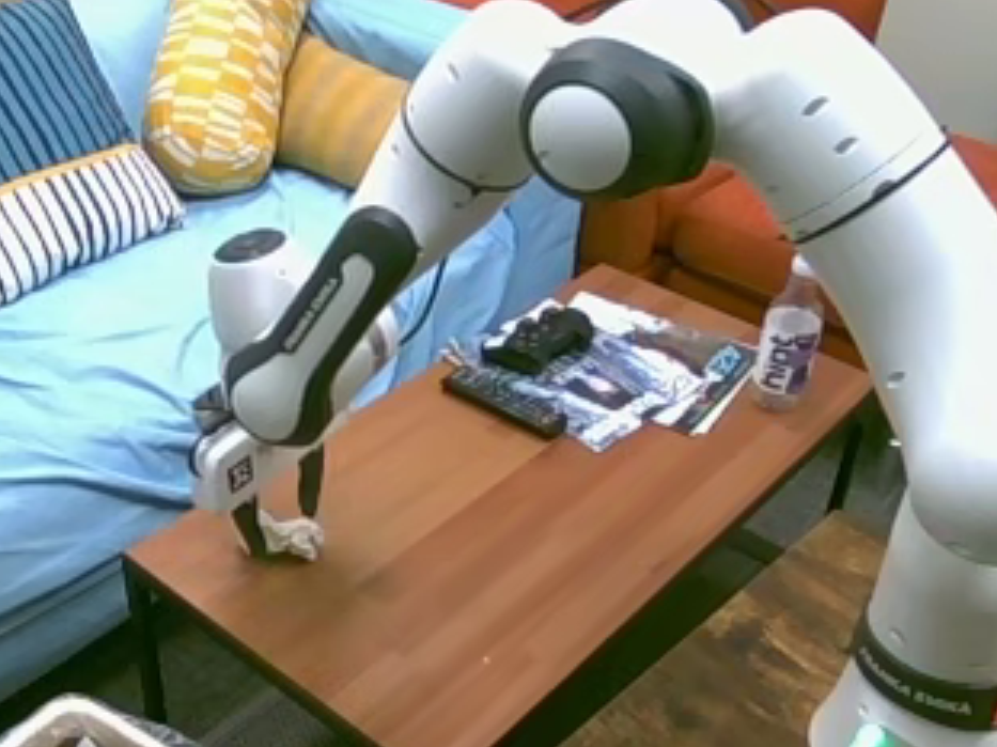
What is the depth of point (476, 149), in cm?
90.6
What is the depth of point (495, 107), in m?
0.883
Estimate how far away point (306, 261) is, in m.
1.129
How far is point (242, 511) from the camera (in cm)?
125.5
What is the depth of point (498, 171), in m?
0.919
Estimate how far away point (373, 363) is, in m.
1.108
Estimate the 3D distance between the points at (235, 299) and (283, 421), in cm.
13.8
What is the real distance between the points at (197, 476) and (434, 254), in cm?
36.7
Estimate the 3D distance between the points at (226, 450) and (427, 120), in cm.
40.5
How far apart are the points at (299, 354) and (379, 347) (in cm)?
11.2
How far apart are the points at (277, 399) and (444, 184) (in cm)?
23.2
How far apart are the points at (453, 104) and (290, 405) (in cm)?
28.6
